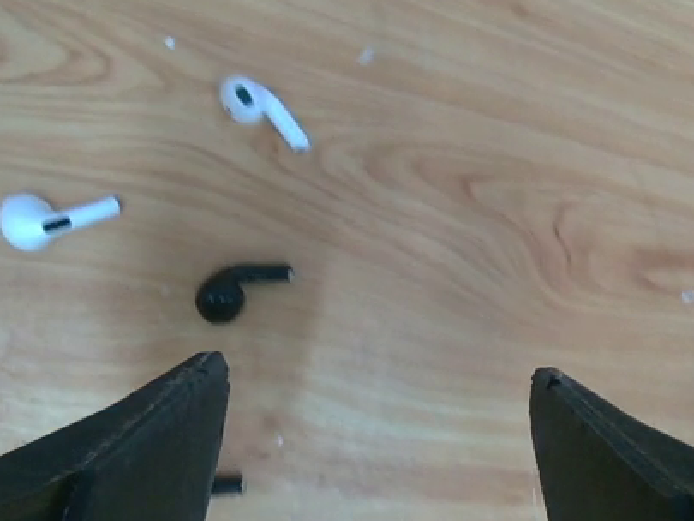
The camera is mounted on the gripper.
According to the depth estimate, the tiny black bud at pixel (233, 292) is 21 centimetres from the camera.
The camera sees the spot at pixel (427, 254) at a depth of 24 centimetres.
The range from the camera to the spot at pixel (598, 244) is 26 centimetres.
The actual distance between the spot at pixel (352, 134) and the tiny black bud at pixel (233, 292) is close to 7 centimetres.
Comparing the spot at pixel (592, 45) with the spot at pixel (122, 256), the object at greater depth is the spot at pixel (592, 45).
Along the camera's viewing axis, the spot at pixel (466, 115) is 24 centimetres out.
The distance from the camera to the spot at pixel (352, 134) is 23 centimetres.
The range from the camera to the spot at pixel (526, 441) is 25 centimetres.
